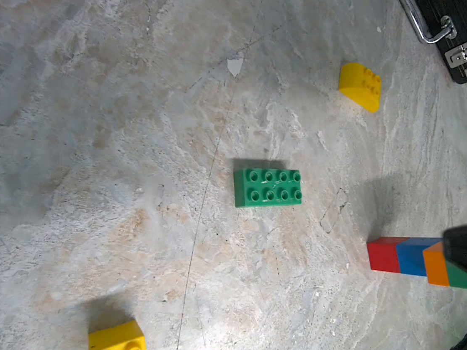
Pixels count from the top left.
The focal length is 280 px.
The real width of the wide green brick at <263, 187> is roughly 3.2 centimeters.
